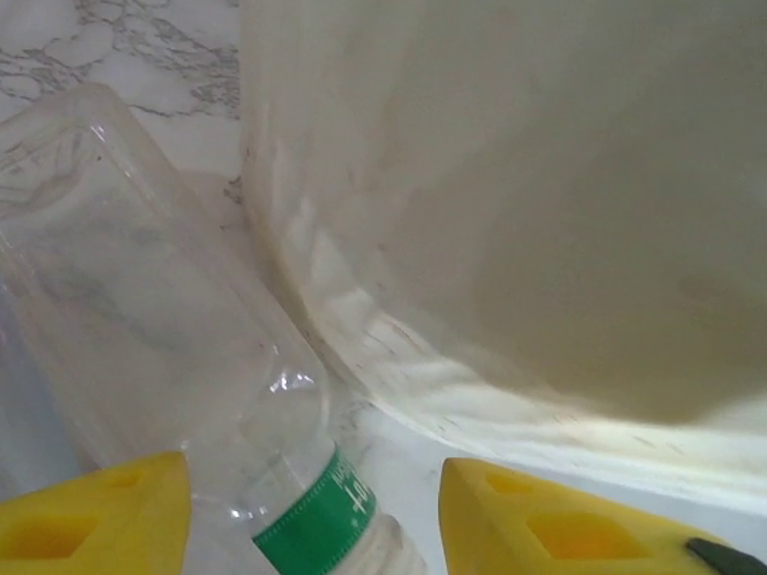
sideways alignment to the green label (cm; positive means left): -0.1
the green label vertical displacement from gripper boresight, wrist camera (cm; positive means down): +4.4
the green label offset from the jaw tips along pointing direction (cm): 2.9
